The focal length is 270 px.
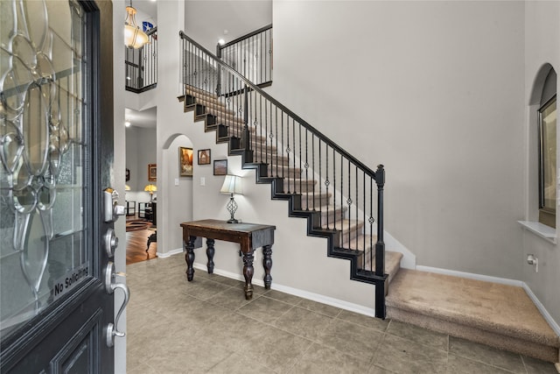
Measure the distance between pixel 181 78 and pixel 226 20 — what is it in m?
2.95

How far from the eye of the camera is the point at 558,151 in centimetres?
202

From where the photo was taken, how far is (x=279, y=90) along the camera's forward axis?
466 centimetres

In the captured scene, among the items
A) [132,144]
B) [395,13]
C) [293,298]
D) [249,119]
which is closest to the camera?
[293,298]

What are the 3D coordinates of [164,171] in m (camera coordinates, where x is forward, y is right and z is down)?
(4.78, -2.04, -0.28)

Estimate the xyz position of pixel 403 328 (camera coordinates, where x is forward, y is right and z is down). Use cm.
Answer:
(240, 110, 125)

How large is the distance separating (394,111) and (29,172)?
380 cm

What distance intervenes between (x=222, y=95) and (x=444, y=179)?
4.61 m

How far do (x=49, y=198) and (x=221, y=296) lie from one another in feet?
8.83

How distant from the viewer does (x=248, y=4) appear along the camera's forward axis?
5820 mm

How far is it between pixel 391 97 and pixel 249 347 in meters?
3.36

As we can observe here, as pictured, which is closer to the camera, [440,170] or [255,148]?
[440,170]

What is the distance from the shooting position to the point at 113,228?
0.92 meters

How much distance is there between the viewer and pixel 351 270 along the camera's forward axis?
107 inches

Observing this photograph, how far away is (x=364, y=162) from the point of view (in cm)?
381

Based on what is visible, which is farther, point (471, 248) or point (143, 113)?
point (143, 113)

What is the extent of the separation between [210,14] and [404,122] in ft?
17.1

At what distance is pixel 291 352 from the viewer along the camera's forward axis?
2.06 meters

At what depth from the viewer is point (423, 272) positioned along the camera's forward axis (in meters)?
3.35

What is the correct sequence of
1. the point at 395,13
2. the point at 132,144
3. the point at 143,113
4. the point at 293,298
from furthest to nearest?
the point at 132,144
the point at 143,113
the point at 395,13
the point at 293,298

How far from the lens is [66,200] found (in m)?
0.74

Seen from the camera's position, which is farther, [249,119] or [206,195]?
[249,119]

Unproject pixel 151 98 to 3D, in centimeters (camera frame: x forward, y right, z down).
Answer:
(527, -249, -172)
